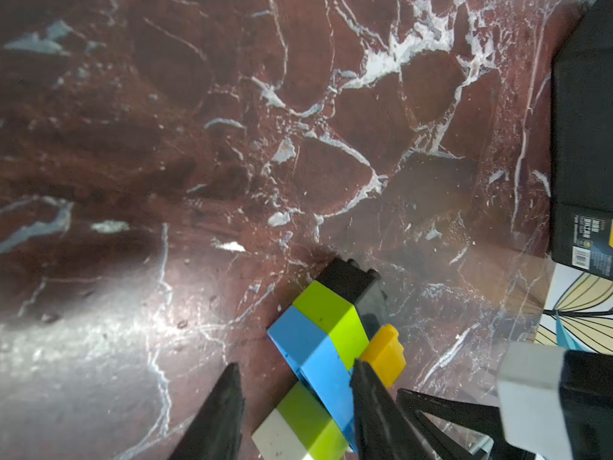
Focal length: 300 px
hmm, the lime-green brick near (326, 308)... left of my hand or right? right
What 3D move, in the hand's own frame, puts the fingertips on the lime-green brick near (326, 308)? right by 0.6 inches, then down by 1.2 inches, then forward by 2.2 inches
